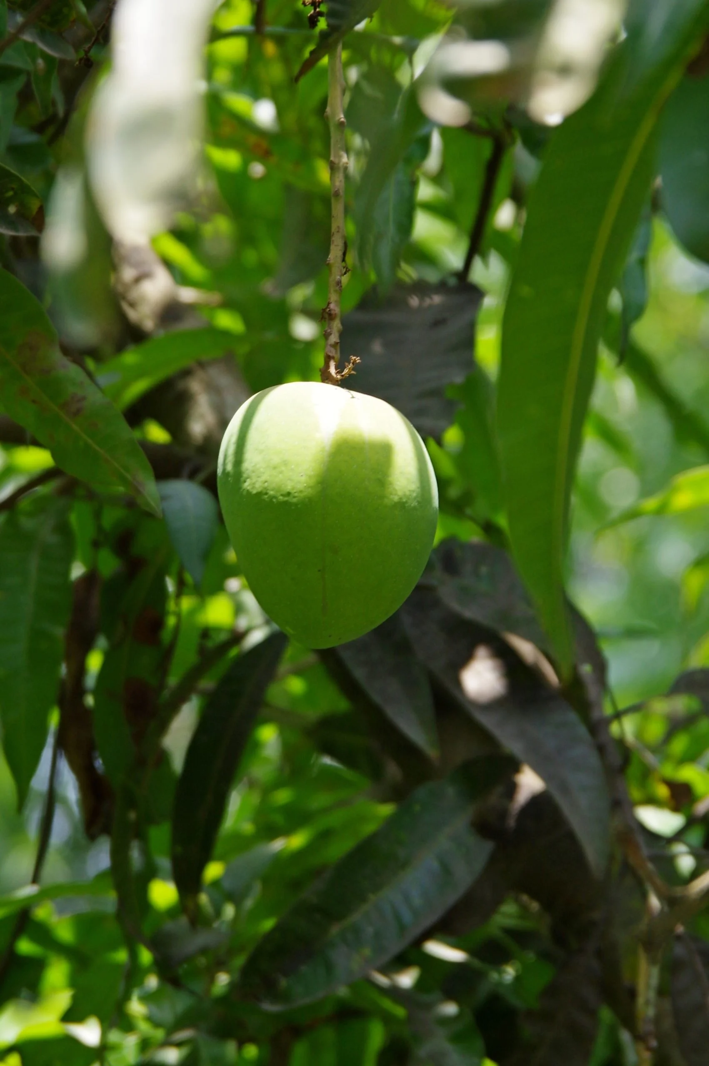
If I'm looking through this camera, how far away is the twig @ (336,224)?
Options: 977 mm | 559 mm
559 mm
How far is the surface at (684,2) located from the unripe mango @ (328,507)?
Options: 210 mm | 602 mm | 1019 mm | 356 mm
210 mm
If you stretched a string from the twig @ (336,224) straight to the drooping leaf @ (515,716), how long would it be?
Options: 309 mm | 142 mm
309 mm
